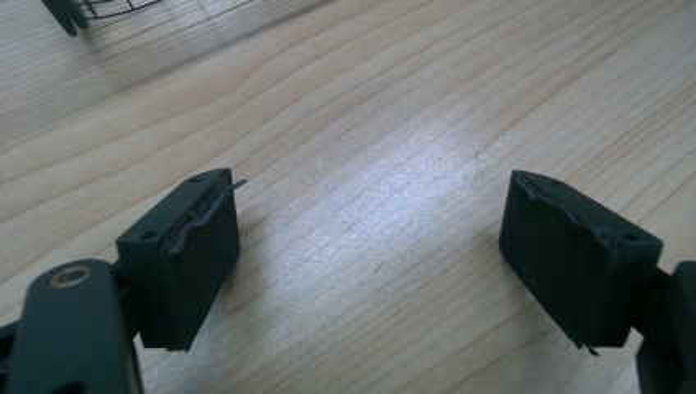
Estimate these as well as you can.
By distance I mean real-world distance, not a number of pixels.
The distance separating the point at (x=325, y=224) and the point at (x=396, y=335) is roughly 4 cm.
Between the point at (x=434, y=355) and the point at (x=128, y=156), the one more in the foreground is the point at (x=434, y=355).
Measured point to point, the point at (x=128, y=156) and the point at (x=434, y=355) are 11 cm apart.
The straight-line distance between the point at (x=338, y=222) and the point at (x=114, y=138) is 8 cm.
Looking through the camera, the point at (x=114, y=138) is about 12 cm away.
The range from the camera to the point at (x=338, y=222) is 11 cm.
Measured from the camera, the farther of the point at (x=238, y=122) and the point at (x=396, y=335) is the point at (x=238, y=122).
